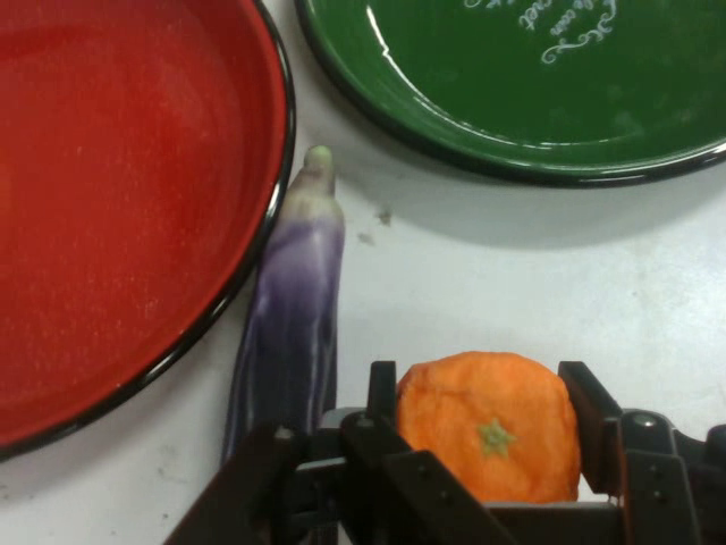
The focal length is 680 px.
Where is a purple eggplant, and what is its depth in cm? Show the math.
Position in the image: (290, 308)
Edges: (250, 302), (337, 314)
Span in pixels = sqrt((337 - 250)^2 + (314 - 302)^2) = 88 px
True span: about 2.9 cm
Depth = focal length * true span / span in pixels = 680 * 2.9 / 88 = 22.4 cm
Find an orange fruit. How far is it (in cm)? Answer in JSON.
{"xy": [489, 429], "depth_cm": 15.5}
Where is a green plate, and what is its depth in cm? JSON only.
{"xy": [534, 102], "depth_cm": 27.5}
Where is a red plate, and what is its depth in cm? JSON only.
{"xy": [126, 203], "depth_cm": 27.7}
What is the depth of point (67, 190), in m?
0.282
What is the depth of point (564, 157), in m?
0.259
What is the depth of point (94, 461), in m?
0.244
